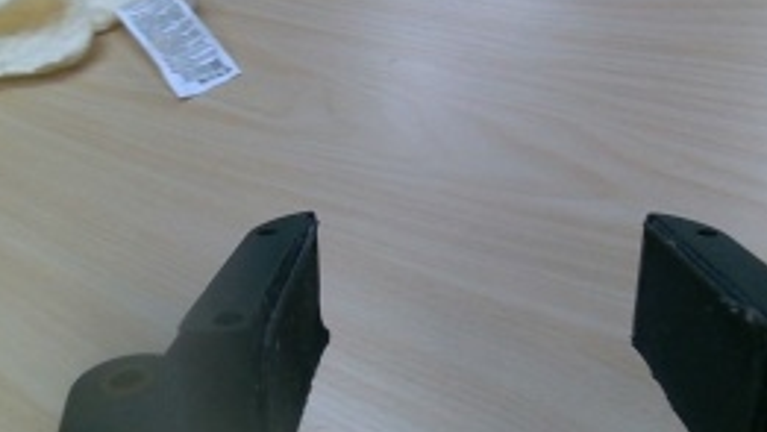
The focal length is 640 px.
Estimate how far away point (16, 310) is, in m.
0.191
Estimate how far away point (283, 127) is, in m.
0.238
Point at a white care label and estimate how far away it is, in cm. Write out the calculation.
Pixel: (195, 66)
Endpoints: (154, 59), (201, 24)
Size in the image = √((201 − 154)² + (59 − 24)²) = 59 px
True size ≈ 2.7 cm
Depth = focal length × true size / size in the image = 640 × 2.7 / 59 = 29.3 cm
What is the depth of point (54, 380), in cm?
17.1
